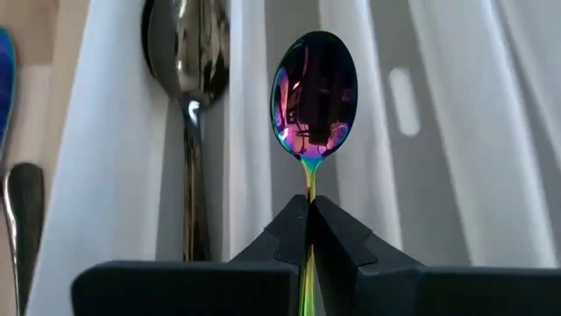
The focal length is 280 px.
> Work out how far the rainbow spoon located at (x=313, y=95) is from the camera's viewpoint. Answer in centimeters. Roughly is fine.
11 cm
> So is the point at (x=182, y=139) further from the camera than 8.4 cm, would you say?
yep
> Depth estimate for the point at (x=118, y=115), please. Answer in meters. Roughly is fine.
0.12 m
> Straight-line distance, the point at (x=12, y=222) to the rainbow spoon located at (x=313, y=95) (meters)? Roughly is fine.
0.16 m
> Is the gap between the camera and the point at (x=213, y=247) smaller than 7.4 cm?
nope
